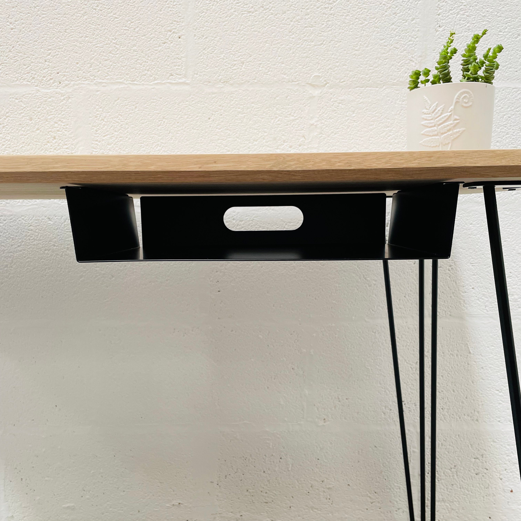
Sanity check: how long is the green succulent plant near <466, 64> really?
=> 14.8 centimetres
I'm about to grab the white ceramic plant pot. How wide is it?
=> 12.9 centimetres
Checking: how far is the green succulent plant near <466, 64> from my camera right now?
=> 101.3 centimetres
